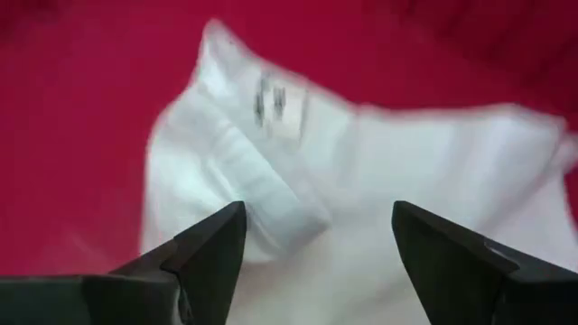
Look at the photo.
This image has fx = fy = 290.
Query: Which way in the image, up or down, should the robot move the cloth located at [474, 162] to put it at the tag located at [280, 105]?
A. down
B. up
Result: B.
Query: In the camera view, which horizontal direction from the tag located at [280, 105] is the gripper in?
A. left
B. right
Result: B.
Query: As seen from the wrist camera, should the cloth located at [474, 162] be pushed left or right so that it lines up with the gripper?
A. left
B. right
Result: A.
